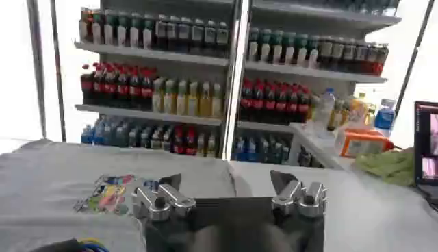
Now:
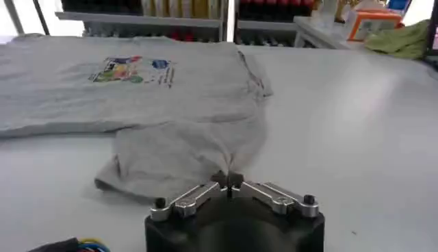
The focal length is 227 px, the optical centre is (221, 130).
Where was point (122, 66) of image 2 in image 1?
[112, 189]
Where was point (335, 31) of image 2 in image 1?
[328, 144]
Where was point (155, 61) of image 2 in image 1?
[146, 182]
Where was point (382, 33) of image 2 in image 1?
[371, 157]
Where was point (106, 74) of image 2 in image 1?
[93, 200]
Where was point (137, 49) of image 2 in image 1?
[133, 163]
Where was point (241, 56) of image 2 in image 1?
[231, 179]
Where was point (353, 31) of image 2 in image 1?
[344, 149]
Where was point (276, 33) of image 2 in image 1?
[275, 133]
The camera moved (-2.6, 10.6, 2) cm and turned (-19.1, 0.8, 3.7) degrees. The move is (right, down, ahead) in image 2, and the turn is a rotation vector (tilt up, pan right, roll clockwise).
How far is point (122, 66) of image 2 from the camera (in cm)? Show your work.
Same point in image 1: (112, 189)
Lens distortion: small
Without the rotation = (112, 189) rotated by (19.1, -0.8, -3.7) degrees = (113, 119)
Disparity in y = 119 − 66 = 53 px
Pixels from centre = 119 − 130 = -11 px
Depth = (focal length × move down − pixels from centre × move ahead) / disparity = (227 × 10.6 − (-11) × 2) / 53 = (2406.2 − (-22)) / 53 = 2428.2 / 53 = 45.8 cm
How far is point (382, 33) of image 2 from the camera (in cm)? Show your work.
Same point in image 1: (371, 157)
Lens distortion: small
Without the rotation = (371, 157) rotated by (19.1, -0.8, -3.7) degrees = (369, 71)
Disparity in y = 71 − 33 = 38 px
Pixels from centre = 71 − 130 = -59 px
Depth = (focal length × move down − pixels from centre × move ahead) / disparity = (227 × 10.6 − (-59) × 2) / 38 = (2406.2 − (-118)) / 38 = 2524.2 / 38 = 66.4 cm
